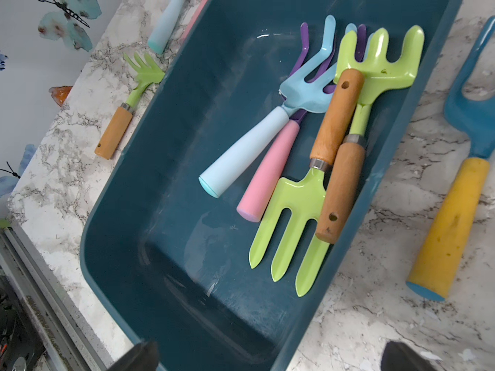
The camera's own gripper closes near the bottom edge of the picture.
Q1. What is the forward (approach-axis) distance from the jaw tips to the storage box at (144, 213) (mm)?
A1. 209

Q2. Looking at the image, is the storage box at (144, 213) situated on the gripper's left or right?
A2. left

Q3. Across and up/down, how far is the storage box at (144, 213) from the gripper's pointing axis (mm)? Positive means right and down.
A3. [-146, 41]

